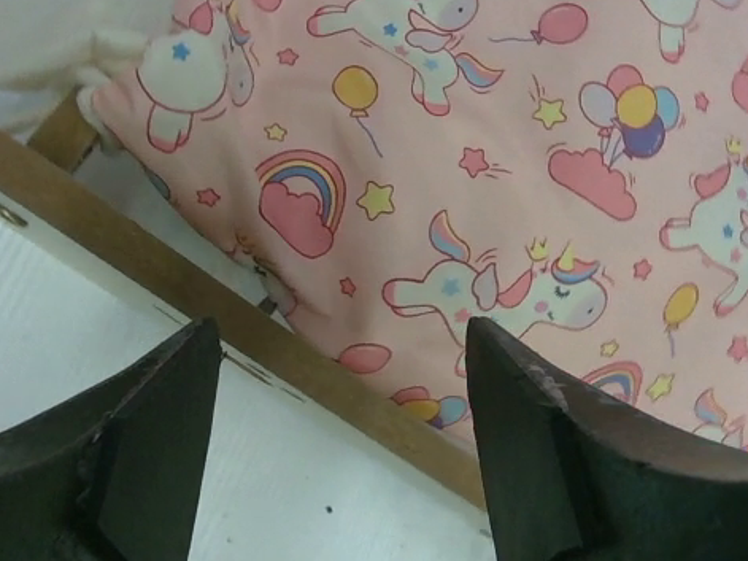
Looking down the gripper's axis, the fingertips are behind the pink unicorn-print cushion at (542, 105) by 10.9 centimeters.
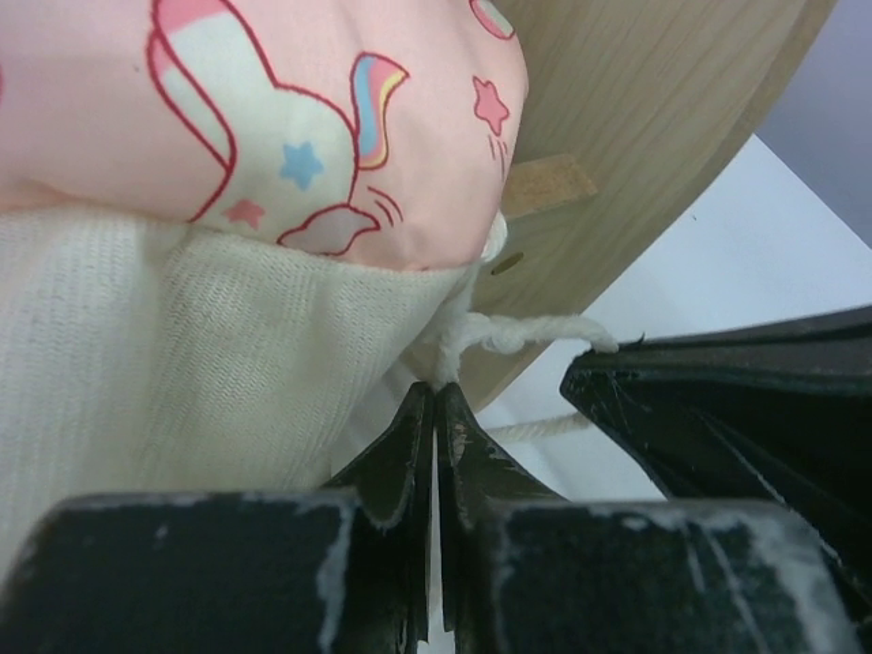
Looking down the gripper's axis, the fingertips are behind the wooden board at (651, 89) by 2.3 centimeters.
